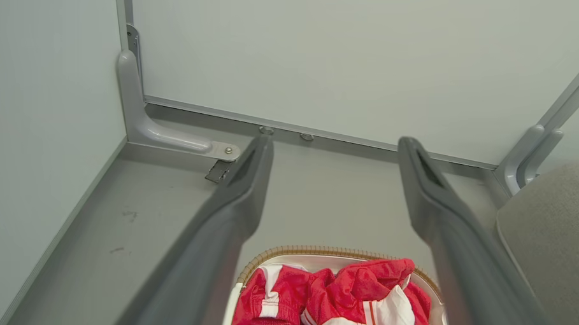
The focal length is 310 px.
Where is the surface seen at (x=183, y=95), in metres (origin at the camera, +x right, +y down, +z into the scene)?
(-0.234, -0.150, 0.705)

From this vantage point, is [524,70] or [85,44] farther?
[524,70]

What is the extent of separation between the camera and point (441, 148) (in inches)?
30.77

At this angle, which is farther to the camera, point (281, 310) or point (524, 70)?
point (524, 70)

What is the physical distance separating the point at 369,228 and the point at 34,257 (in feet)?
1.828

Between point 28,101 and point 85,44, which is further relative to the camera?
point 85,44

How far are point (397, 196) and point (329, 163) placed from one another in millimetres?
188

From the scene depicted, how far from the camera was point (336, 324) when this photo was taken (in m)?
0.382

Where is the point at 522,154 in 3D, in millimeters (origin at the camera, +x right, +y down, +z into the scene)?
(627, -18, 760)

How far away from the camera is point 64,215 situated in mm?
473

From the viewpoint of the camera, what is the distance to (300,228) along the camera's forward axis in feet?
2.130

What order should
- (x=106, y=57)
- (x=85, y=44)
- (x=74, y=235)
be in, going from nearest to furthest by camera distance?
(x=85, y=44)
(x=106, y=57)
(x=74, y=235)

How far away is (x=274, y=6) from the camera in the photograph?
55.4 cm

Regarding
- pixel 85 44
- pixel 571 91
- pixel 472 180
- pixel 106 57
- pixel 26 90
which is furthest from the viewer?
pixel 472 180

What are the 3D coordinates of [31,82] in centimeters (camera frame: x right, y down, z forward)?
(-27.1, -8.4, 34.0)

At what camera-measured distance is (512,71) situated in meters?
0.614

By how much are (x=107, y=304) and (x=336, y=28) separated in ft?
1.951

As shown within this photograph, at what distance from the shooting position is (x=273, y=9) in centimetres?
55.7

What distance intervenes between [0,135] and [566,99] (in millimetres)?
1021

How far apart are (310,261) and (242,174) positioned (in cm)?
39.5

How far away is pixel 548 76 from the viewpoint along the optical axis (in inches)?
24.31

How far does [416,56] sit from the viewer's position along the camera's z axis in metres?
0.606

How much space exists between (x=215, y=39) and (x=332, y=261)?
462 mm
